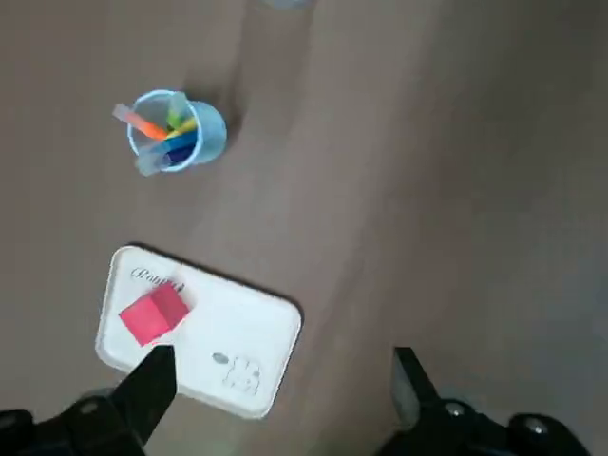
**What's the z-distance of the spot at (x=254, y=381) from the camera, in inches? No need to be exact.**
23 inches

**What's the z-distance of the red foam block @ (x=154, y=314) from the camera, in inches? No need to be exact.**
20 inches

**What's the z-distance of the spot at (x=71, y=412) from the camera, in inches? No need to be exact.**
4 inches

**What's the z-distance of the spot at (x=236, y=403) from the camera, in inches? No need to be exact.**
24 inches

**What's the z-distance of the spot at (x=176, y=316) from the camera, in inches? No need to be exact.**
21 inches

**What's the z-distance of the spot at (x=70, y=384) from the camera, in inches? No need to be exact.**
25 inches

